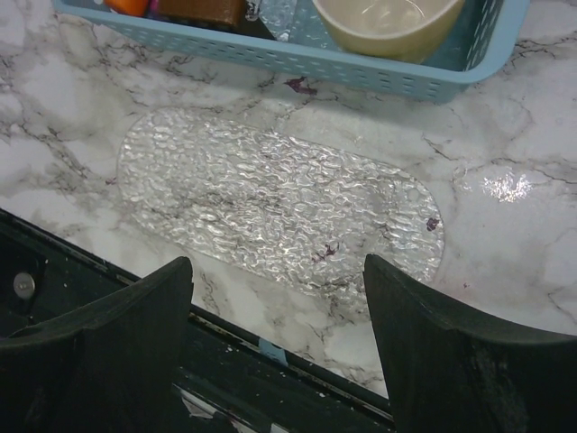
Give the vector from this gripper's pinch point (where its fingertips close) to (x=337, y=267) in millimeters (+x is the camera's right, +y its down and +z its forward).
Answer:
(42, 19, 131)

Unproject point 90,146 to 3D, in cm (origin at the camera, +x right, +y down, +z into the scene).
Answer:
(-19.7, -7.1, 34.4)

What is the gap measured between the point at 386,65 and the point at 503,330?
15.3 centimetres

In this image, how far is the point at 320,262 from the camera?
0.284 meters

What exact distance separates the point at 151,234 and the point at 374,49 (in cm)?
25.0

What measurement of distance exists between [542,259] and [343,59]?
190mm

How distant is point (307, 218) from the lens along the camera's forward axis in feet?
0.933

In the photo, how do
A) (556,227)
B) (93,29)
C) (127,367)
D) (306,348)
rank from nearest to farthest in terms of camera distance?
(127,367) < (556,227) < (306,348) < (93,29)

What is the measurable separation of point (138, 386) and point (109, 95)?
0.318 meters

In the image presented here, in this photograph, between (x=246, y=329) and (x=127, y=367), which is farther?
(x=246, y=329)

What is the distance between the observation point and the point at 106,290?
1.151 ft

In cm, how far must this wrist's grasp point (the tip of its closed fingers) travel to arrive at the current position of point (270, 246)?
14.6

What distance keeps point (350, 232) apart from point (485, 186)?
0.101m

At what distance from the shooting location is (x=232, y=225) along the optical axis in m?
0.304

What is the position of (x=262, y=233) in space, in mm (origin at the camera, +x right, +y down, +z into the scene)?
(-24, 12, 296)

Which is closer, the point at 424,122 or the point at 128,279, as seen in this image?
the point at 424,122

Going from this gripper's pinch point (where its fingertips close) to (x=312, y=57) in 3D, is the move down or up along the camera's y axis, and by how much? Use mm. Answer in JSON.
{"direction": "up", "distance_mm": 109}

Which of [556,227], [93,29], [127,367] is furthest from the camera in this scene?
[93,29]

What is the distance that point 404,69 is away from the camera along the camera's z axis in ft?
0.590

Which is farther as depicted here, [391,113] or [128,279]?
[128,279]

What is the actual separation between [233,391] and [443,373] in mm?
283

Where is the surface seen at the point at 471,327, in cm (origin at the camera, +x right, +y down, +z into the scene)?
(3.7, 2.2, 7.2)

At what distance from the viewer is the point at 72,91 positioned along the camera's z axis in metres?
0.347

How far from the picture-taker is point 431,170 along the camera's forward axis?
0.839ft

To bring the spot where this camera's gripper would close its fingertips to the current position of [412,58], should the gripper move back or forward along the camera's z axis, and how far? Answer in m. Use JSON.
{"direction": "forward", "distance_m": 0.045}

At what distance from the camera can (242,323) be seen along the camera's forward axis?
30.8 centimetres

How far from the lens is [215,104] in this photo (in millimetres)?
302
